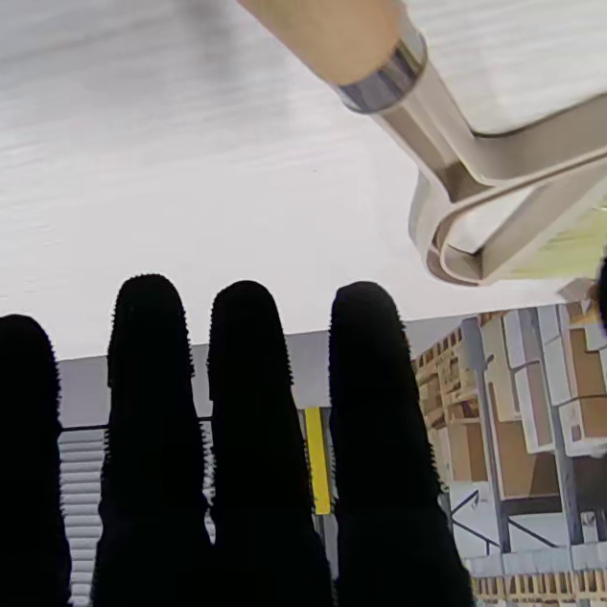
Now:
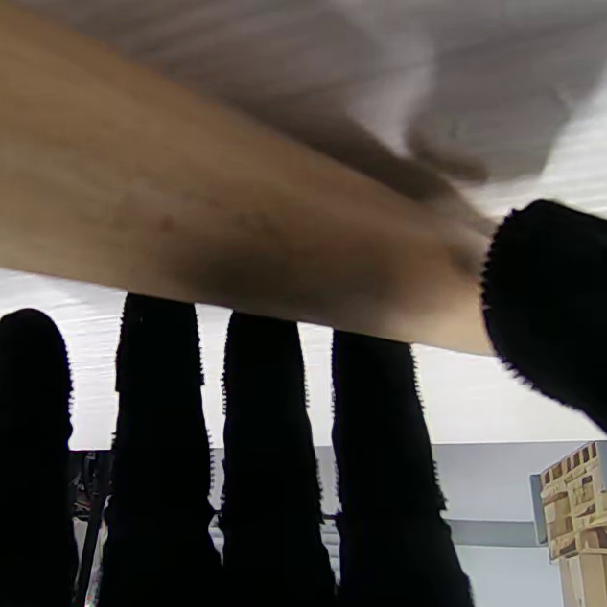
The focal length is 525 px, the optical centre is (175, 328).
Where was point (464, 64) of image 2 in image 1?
out of view
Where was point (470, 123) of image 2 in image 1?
out of view
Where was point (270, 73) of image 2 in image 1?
out of view
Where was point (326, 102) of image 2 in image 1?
out of view
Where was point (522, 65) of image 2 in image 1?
out of view
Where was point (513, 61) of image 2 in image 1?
out of view
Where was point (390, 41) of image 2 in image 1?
out of view
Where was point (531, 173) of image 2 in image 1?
out of view
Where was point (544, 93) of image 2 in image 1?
out of view
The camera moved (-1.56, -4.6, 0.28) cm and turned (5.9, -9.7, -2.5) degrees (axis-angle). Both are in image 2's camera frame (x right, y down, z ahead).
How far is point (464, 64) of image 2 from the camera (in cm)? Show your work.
Same point in image 1: out of view, so can't triangulate
Estimated depth ≈ 7.5 cm
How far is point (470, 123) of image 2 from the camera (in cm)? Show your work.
Same point in image 1: out of view, so can't triangulate
Estimated depth ≈ 8.6 cm
